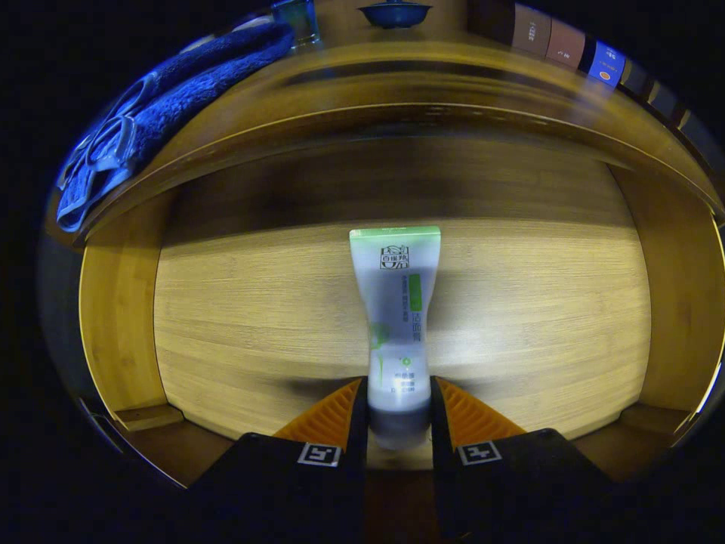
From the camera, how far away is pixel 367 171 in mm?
166

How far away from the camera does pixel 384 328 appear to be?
119 mm

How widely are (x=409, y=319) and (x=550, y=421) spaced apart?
145 millimetres

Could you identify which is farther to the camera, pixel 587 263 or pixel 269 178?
pixel 269 178

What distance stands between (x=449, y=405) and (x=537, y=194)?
0.174 meters

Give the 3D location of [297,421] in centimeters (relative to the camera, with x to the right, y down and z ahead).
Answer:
(-3.2, 7.4, 8.7)

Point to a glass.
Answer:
[297,19]

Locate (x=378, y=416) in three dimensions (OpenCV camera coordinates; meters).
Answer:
(0.005, 0.084, 0.106)

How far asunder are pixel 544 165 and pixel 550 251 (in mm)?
92

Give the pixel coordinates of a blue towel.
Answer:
[168,98]

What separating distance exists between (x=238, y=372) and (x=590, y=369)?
0.260 m

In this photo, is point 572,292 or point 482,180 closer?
point 572,292

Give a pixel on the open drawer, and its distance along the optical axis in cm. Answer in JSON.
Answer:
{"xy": [538, 325], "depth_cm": 12.4}

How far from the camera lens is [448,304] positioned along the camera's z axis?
5.44 inches

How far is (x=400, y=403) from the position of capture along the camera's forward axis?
0.105 meters

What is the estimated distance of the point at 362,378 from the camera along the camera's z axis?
0.136 metres

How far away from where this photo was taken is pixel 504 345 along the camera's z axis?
0.126m

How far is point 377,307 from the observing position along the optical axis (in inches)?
4.75

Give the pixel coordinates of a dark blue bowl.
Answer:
[395, 11]

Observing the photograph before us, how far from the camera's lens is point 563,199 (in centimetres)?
13.8

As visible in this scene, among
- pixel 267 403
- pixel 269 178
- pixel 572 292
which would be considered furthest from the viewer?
pixel 269 178
